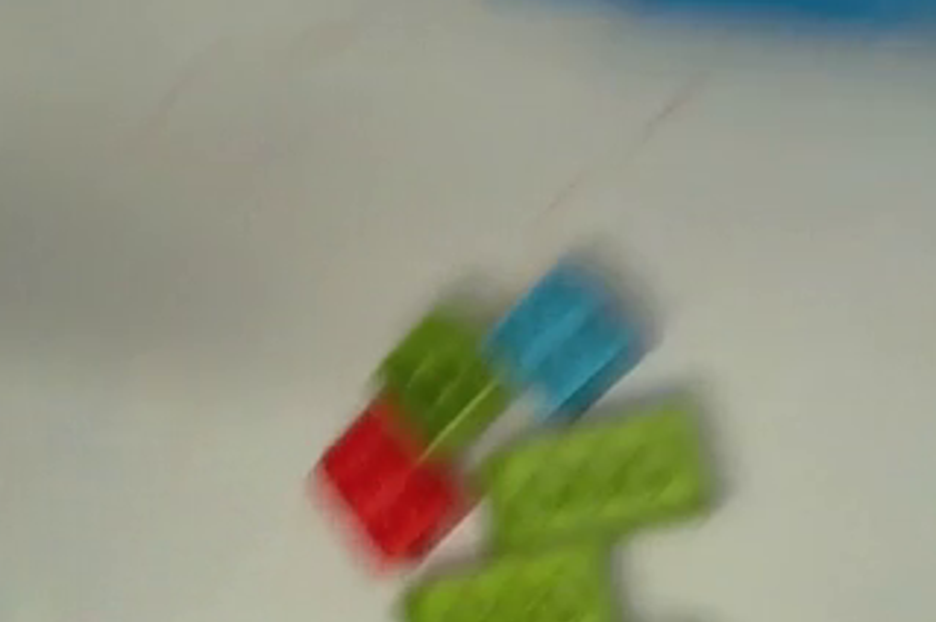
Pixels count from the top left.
[request] Sorting by position in the frame with the lowest in the image listed first, which of the lime green lego located at (514, 611) or the small green lego located at (611, 473) comes first?
a. the lime green lego
b. the small green lego
[reply] a
[request] With y pointing up, when moving the mouse from the lime green lego located at (514, 611) to the small green lego located at (611, 473), is the vertical offset positive or negative?
a. negative
b. positive
[reply] b
